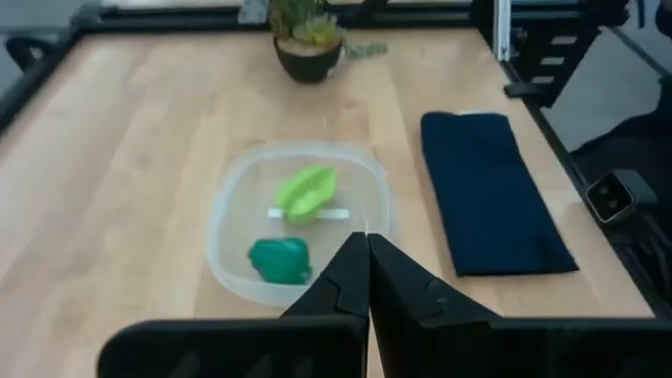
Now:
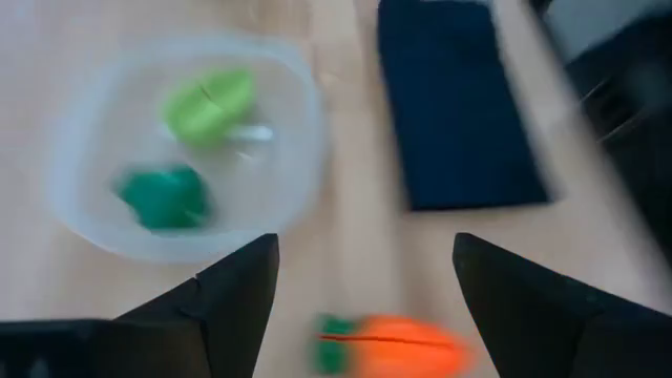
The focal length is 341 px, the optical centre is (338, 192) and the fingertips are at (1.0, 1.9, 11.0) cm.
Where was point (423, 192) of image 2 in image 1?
[469, 261]
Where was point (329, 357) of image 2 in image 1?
out of view
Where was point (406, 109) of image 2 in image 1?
[450, 198]
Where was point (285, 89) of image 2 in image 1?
[359, 181]
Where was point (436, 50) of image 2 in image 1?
[469, 152]
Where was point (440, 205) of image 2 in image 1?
[483, 271]
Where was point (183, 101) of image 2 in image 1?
[293, 190]
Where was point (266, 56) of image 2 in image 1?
[341, 155]
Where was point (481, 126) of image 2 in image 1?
[510, 210]
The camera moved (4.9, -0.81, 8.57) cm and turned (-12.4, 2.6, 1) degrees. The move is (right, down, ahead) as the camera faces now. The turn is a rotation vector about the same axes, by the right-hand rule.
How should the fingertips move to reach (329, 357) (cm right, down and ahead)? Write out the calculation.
In image 1: out of view, so can't triangulate
Depth by eye ≈ 18.2 cm
Right of the camera = (x − centre x) × depth ÷ focal length = (329 − 338) × 18.2 ÷ 341 = -0.5 cm
Down from the camera = (y − centre y) × depth ÷ focal length = (357 − 192) × 18.2 ÷ 341 = 8.8 cm
From the fingertips = (right, down, depth) − fingertips = (-0.5, 8.8, 18.2) − (1.0, 1.9, 11.0) = (-1.5, 6.9, 7.2) cm
Would closing now pinch that exact spot? no
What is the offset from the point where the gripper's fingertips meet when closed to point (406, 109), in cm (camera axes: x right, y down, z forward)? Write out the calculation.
In image 1: (450, 198)
Lens distortion: small
With the camera's turn undone = (450, 198) rotated by (12.4, -2.6, -1) degrees = (435, 122)
Parallax in x = 435 − 406 = 29 px
Pixels from centre = 435 − 338 = 97 px
Depth = (focal length × move right − pixels from centre × move ahead) ÷ parallax = (341 × 4.9 − 97 × 8.57) ÷ 29 = (1670.9 − 831.29) ÷ 29 = 839.61 ÷ 29 = 29.0 cm
Right of the camera = (x − centre x) × depth ÷ focal length = (406 − 338) × 29.0 ÷ 341 = 5.8 cm
Down from the camera = (y − centre y) × depth ÷ focal length = (109 − 192) × 29.0 ÷ 341 = -7.1 cm
From the fingertips = (right, down, depth) − fingertips = (5.8, -7.1, 29.0) − (1.0, 1.9, 11.0) = (4.8, -9.0, 18.0) cm
Would closing now pinch that exact spot? no
